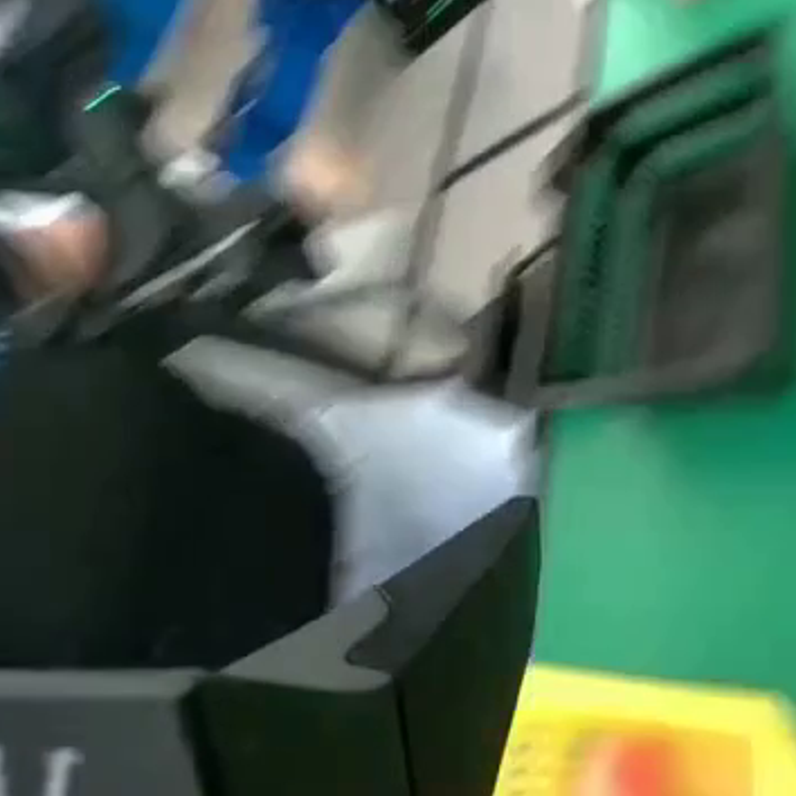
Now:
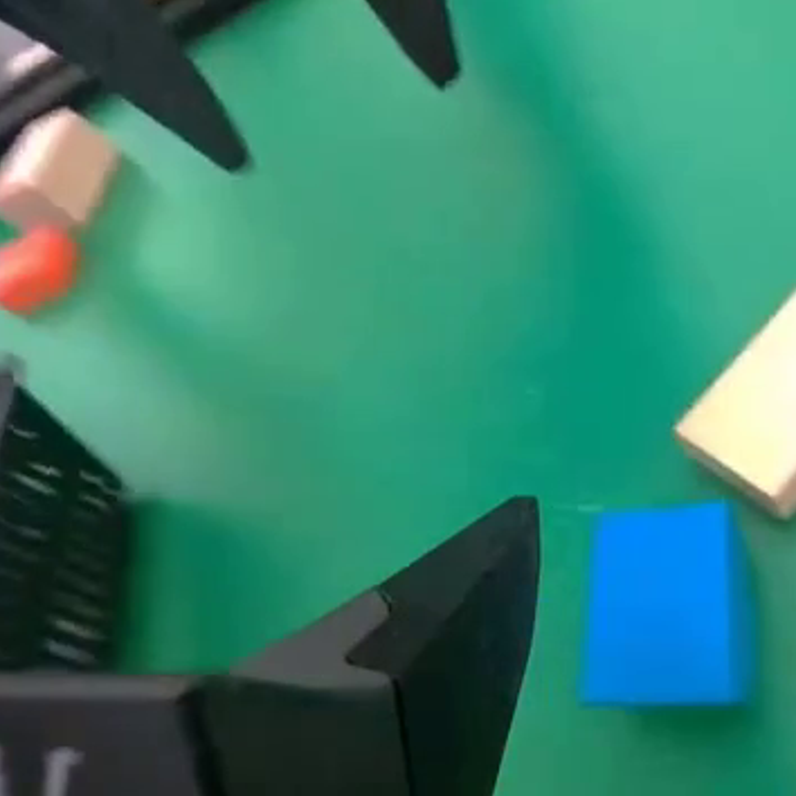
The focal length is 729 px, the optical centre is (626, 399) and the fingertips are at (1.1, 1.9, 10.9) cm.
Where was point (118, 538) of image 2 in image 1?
[795, 201]
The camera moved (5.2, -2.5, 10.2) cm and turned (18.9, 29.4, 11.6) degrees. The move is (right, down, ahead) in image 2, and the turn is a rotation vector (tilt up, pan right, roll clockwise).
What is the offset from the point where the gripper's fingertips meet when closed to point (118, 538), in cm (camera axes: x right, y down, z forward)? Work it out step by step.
Same point in image 1: (795, 201)
Lens distortion: small
With the camera's turn undone = (795, 201) rotated by (-18.9, -29.4, -11.6) degrees = (393, 458)
Parallax in x = 393 - 118 = 275 px
Pixels from centre = 393 - 626 = -233 px
Depth = (focal length × move right - pixels from centre × move ahead) / parallax = (729 × 5.2 - (-233) × 10.2) / 275 = (3790.8 - (-2376.6)) / 275 = 6167.4 / 275 = 22.4 cm
Right of the camera ≈ -15.8 cm
Down from the camera ≈ 4.3 cm
From the fingertips = (right, down, depth) - fingertips = (-15.8, 4.3, 22.4) - (1.1, 1.9, 10.9) = (-16.9, 2.4, 11.5) cm
Between the fingers? no
